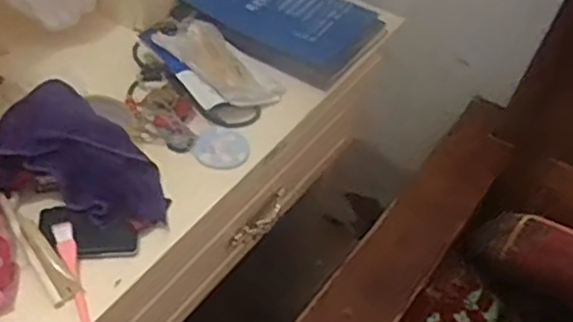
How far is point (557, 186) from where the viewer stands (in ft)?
3.533

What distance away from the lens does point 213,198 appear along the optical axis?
737 millimetres

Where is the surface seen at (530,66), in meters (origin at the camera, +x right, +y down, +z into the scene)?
(0.397, -0.156, 1.207)

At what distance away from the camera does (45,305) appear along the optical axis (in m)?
0.605

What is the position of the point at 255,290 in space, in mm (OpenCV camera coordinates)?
(-70, 285, 1522)

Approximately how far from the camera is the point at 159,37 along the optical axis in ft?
2.782

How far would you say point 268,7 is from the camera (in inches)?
36.97

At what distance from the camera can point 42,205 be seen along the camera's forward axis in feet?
2.230

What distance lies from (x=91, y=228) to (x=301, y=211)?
0.905 meters

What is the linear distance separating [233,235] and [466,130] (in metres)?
0.437

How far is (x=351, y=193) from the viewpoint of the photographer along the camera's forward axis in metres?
1.495

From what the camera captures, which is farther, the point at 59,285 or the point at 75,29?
the point at 75,29

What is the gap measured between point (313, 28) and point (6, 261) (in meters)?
0.499

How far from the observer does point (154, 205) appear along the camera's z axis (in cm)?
70.1

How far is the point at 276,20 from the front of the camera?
3.051ft

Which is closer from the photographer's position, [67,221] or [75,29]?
[67,221]

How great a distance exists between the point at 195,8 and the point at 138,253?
1.285 ft

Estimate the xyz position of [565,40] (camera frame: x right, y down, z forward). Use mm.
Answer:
(419, -183, 1119)

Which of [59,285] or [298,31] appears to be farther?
[298,31]

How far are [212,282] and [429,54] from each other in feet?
1.913

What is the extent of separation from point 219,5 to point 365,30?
7.86 inches
